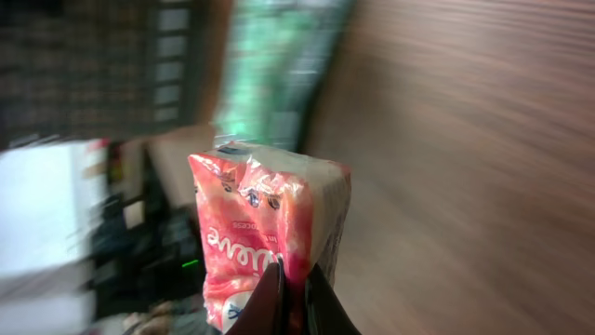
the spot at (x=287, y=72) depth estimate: 9.3 inches
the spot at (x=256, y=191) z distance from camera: 3.8 inches
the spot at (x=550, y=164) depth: 4.7 inches
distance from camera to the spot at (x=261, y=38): 10.1 inches
